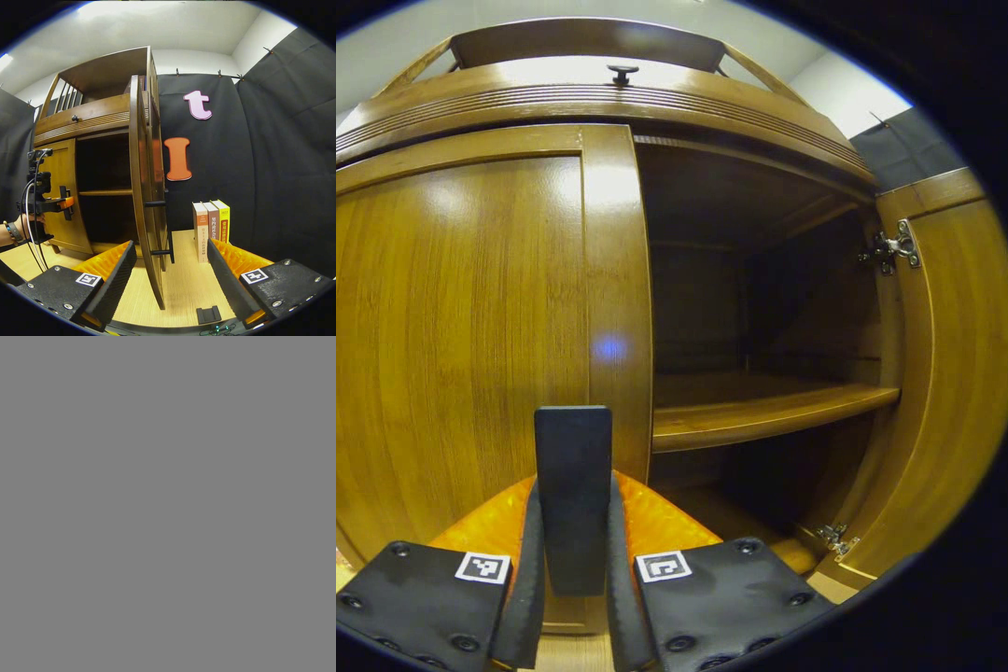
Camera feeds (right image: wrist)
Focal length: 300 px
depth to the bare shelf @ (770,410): 21.6 cm
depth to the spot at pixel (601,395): 14.5 cm
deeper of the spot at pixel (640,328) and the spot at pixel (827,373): The spot at pixel (827,373)
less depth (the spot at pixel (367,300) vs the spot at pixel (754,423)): The spot at pixel (367,300)
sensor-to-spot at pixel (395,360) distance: 10.8 cm
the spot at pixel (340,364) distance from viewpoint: 9.2 cm
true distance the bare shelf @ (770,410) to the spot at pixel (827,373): 20.7 cm
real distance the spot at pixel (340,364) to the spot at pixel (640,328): 18.5 cm
